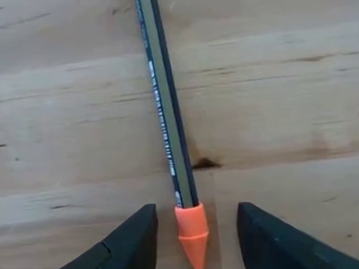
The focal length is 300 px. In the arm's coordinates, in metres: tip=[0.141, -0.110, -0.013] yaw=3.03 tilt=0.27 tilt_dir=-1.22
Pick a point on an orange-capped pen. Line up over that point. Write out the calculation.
Orange-capped pen: at (170, 118)
Spot straight below the gripper: (203, 216)
Offset right in the picture ~ -0.012 m
Offset up in the picture ~ 0.036 m
Picture right, in the arm's axes = (cos(yaw), sin(yaw)) = (cos(3.03), sin(3.03)) = (-0.994, 0.111)
Picture up, in the arm's axes = (-sin(yaw), cos(yaw)) = (-0.111, -0.994)
Move = offset right * picture right + offset up * picture up = -0.012 * (-0.994, 0.111) + 0.036 * (-0.111, -0.994) = (0.008, -0.037) m
Goal = tip + move = (0.141, -0.110) + (0.008, -0.037) = (0.149, -0.147) m
Distance to move = sqrt(0.008**2 + (-0.037)**2) = 0.038 m
Lined up already (within 0.02 m)? 0.038 >= 0.02, so no
